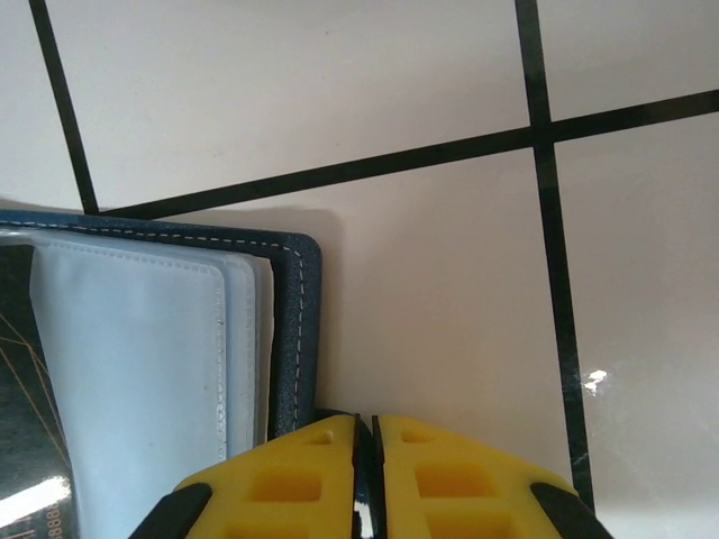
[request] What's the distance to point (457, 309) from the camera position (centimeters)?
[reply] 9.4
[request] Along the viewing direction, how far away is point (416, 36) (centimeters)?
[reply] 8.6
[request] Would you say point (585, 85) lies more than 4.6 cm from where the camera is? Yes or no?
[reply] yes
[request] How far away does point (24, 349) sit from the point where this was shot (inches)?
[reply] 4.0
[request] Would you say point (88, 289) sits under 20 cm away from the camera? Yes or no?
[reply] yes
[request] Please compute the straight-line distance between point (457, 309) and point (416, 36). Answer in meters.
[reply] 0.055
